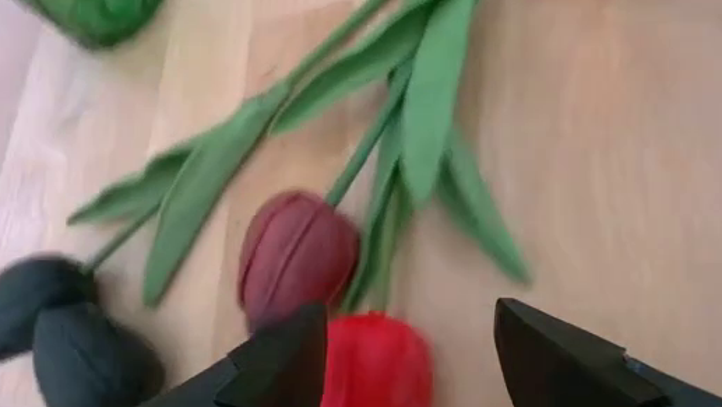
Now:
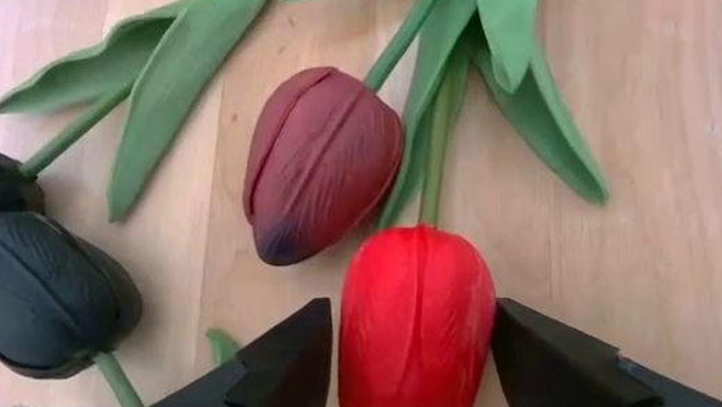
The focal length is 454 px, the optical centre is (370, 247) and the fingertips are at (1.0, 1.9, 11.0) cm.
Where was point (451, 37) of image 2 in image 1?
[395, 159]
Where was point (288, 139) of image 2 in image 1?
[264, 249]
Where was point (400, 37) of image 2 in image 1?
[352, 165]
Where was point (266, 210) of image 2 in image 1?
[252, 303]
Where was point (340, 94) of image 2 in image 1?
[301, 214]
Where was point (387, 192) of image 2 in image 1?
[351, 283]
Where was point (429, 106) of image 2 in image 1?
[381, 212]
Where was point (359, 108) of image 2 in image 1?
[316, 224]
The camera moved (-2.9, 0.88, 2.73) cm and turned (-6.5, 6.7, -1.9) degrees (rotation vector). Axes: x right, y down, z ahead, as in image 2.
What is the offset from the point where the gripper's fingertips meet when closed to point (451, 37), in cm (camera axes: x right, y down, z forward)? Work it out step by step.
In image 1: (395, 159)
Lens distortion: small
With the camera's turn undone = (395, 159) rotated by (6.5, -6.7, 1.9) degrees = (346, 104)
Parallax in x = 346 − 451 = -105 px
Pixels from centre = 346 − 370 = -24 px
Depth = (focal length × move right − pixels from centre × move ahead) / parallax = (454 × (-2.9) − (-24) × 2.73) / (-105) = (-1316.6 − (-65.52)) / (-105) = -1251.08 / (-105) = 11.9 cm
Right of the camera = (x − centre x) × depth / focal length = (451 − 370) × 11.9 / 454 = 2.1 cm
Down from the camera = (y − centre y) × depth / focal length = (37 − 247) × 11.9 / 454 = -5.5 cm
Offset = (right, down, depth) − fingertips = (2.1, -5.5, 11.9) − (1.0, 1.9, 11.0) = (1.1, -7.4, 0.9) cm
Is that point where the fingertips would close? no
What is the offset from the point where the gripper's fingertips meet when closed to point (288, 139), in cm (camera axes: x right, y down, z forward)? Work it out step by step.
In image 1: (264, 249)
Lens distortion: small
With the camera's turn undone = (264, 249) rotated by (6.5, -6.7, 1.9) degrees = (206, 192)
Parallax in x = 206 − 288 = -82 px
Pixels from centre = 206 − 370 = -164 px
Depth = (focal length × move right − pixels from centre × move ahead) / parallax = (454 × (-2.9) − (-164) × 2.73) / (-82) = (-1316.6 − (-447.72)) / (-82) = -868.88 / (-82) = 10.6 cm
Right of the camera = (x − centre x) × depth / focal length = (288 − 370) × 10.6 / 454 = -1.9 cm
Down from the camera = (y − centre y) × depth / focal length = (139 − 247) × 10.6 / 454 = -2.5 cm
Offset = (right, down, depth) − fingertips = (-1.9, -2.5, 10.6) − (1.0, 1.9, 11.0) = (-2.9, -4.4, -0.4) cm
Is that point where the fingertips would close? no
